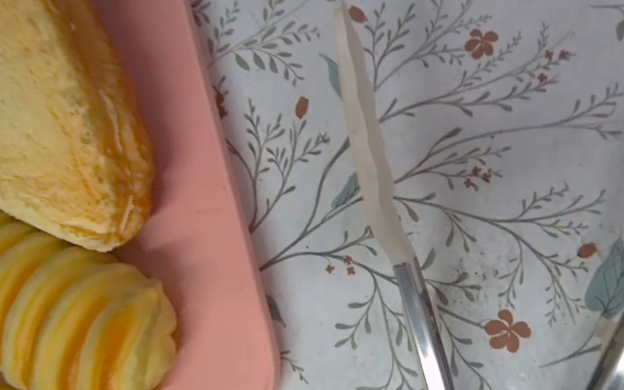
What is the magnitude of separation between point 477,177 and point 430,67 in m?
0.055

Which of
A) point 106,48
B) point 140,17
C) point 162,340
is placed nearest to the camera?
point 162,340

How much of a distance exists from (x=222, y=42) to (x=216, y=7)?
0.018 metres

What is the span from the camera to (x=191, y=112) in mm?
261

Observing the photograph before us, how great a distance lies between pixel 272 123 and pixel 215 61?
1.79 inches

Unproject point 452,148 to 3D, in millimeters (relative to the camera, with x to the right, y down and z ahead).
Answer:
(67, -21, 208)

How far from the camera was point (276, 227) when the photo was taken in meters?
0.236

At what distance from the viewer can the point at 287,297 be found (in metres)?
0.228

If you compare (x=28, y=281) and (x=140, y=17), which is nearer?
(x=28, y=281)

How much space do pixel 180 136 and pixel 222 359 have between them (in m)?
0.108

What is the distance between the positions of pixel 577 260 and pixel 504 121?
6.8 centimetres

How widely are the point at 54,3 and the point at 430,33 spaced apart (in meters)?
0.163

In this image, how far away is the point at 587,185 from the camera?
7.11 inches

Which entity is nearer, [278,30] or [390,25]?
[390,25]

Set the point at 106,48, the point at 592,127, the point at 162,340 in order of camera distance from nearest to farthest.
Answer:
the point at 592,127, the point at 162,340, the point at 106,48

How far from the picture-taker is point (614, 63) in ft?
0.605

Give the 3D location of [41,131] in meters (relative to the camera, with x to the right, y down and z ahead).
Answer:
(-0.111, -0.023, 0.237)

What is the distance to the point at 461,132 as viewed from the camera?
0.208m

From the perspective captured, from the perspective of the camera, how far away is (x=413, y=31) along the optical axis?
0.225 m

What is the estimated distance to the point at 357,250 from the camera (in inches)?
8.58

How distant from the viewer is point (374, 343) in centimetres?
20.8

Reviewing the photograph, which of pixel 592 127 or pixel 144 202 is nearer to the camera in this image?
pixel 592 127

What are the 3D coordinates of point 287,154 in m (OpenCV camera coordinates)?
(-0.009, -0.018, 0.240)
